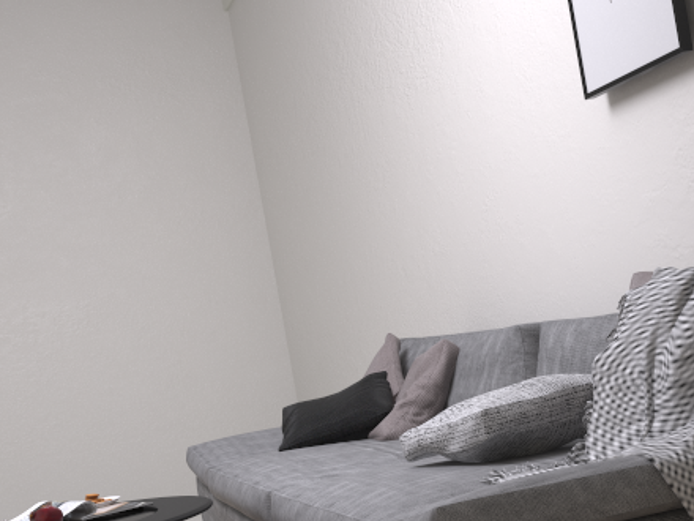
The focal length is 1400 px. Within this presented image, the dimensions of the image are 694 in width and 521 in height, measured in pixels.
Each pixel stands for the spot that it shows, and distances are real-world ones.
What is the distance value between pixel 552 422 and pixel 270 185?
5.33 m

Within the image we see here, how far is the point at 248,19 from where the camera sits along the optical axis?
8293 mm

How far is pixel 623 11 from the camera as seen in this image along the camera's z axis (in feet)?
12.3

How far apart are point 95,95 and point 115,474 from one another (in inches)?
90.5

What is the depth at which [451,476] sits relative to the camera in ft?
10.0

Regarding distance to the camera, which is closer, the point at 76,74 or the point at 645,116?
the point at 645,116

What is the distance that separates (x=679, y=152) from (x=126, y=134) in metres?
5.36

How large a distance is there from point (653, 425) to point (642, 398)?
79 millimetres

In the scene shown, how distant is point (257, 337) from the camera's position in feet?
28.4

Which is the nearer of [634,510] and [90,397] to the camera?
[634,510]

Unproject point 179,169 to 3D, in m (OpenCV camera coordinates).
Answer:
(-1.03, -0.55, 8.62)

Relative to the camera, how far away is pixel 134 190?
28.0 feet

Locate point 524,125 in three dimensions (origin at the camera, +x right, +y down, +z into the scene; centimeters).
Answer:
(58, -44, 465)

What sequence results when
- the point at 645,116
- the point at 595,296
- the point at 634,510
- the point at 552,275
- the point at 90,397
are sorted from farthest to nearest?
the point at 90,397, the point at 552,275, the point at 595,296, the point at 645,116, the point at 634,510

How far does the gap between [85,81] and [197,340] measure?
171 cm

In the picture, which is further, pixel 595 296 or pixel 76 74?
pixel 76 74

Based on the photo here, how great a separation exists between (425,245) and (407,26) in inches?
34.9

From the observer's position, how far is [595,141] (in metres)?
4.17

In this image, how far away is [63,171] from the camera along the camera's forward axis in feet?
27.7

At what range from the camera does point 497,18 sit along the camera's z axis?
15.5 ft

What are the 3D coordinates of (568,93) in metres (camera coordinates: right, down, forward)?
(0.67, -0.50, 4.30)

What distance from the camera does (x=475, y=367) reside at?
4.35m

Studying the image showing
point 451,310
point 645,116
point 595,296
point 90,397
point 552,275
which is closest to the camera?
point 645,116
